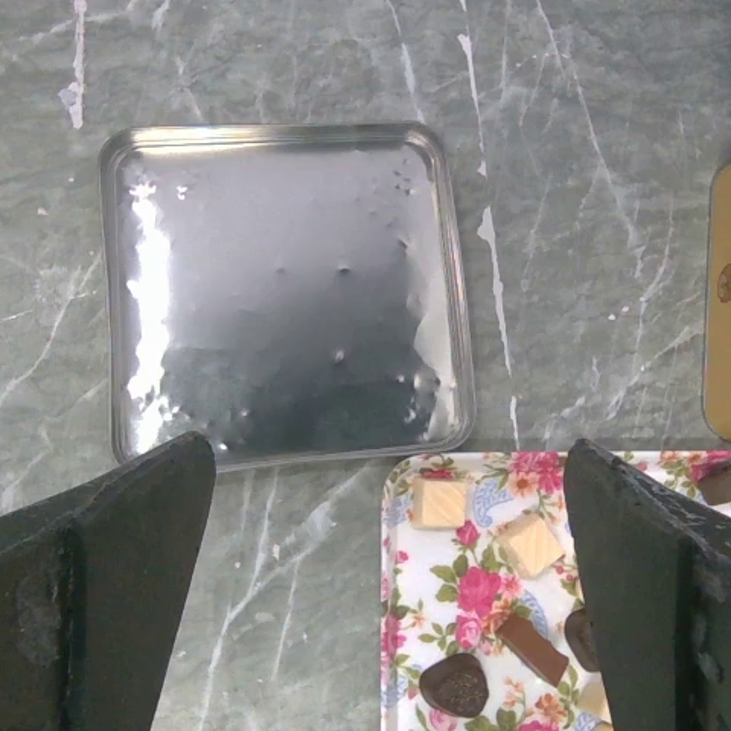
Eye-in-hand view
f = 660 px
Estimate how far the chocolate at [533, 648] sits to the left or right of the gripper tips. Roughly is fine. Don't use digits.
right sixty-nine millimetres
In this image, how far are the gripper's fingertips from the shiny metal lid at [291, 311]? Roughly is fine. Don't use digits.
two hundred nineteen millimetres
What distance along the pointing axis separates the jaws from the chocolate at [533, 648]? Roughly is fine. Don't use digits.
twenty-three millimetres
